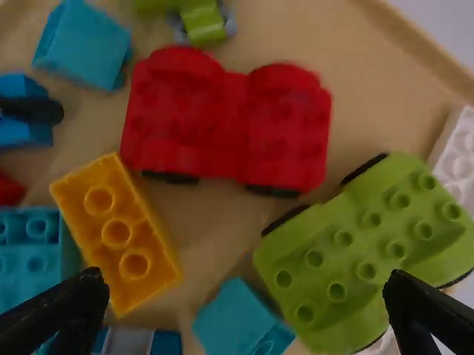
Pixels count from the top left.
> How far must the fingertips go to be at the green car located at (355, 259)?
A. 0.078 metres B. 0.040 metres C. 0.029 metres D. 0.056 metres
D. 0.056 metres
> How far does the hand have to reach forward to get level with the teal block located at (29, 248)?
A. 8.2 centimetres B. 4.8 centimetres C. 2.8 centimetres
C. 2.8 centimetres
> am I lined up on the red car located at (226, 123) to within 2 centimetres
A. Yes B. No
B. No
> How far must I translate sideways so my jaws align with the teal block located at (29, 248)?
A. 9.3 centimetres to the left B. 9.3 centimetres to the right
A. 9.3 centimetres to the left
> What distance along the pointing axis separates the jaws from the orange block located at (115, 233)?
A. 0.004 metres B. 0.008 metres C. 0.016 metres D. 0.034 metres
D. 0.034 metres
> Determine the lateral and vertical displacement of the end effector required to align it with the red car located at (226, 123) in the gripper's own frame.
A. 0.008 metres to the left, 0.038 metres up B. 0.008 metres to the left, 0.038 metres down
A. 0.008 metres to the left, 0.038 metres up
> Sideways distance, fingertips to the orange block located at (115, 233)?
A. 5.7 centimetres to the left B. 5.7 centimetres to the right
A. 5.7 centimetres to the left
